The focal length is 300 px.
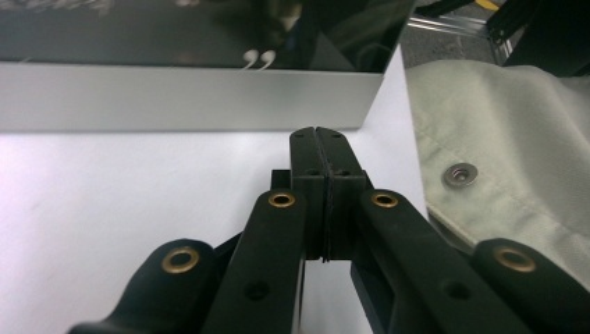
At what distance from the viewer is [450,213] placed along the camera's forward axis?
164 mm

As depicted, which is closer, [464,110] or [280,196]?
[280,196]

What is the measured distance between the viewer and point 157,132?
11.7 cm

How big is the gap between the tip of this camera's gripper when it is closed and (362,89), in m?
0.031

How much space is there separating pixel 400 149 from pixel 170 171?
0.094 m

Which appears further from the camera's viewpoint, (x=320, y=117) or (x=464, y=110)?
(x=464, y=110)

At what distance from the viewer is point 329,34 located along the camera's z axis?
9.0cm

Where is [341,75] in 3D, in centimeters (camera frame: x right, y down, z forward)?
(1.6, -3.2, 10.5)

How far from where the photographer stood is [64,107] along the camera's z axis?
10.4 centimetres

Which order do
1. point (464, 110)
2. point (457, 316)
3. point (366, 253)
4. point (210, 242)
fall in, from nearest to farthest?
point (457, 316), point (366, 253), point (210, 242), point (464, 110)

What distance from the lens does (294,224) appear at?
0.216ft

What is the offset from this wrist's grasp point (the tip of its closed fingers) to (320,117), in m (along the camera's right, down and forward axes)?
(0.005, -0.014, 0.005)

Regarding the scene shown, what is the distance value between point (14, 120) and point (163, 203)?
2.35 inches

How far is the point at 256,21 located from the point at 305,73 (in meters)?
0.024

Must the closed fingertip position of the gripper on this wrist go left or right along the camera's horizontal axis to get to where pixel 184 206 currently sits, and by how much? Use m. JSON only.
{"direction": "left", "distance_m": 0.044}

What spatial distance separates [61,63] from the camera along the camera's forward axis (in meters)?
0.090

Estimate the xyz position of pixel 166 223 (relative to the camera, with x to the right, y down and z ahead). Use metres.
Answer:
(-0.045, 0.019, 0.105)

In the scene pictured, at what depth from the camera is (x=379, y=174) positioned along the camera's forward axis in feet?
0.409

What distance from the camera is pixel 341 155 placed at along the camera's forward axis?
90 mm

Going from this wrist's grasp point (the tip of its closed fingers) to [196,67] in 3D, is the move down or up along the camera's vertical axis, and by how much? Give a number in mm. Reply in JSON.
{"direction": "up", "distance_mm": 27}

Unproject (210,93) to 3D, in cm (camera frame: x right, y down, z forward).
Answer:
(-3.0, -2.6, 10.6)

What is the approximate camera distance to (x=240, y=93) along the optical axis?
10.7cm

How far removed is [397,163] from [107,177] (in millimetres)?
112

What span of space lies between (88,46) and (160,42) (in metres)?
0.021

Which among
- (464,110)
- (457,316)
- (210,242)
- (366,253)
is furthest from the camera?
(464,110)

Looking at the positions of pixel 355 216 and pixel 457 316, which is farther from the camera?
pixel 355 216

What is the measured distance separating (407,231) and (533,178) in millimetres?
145
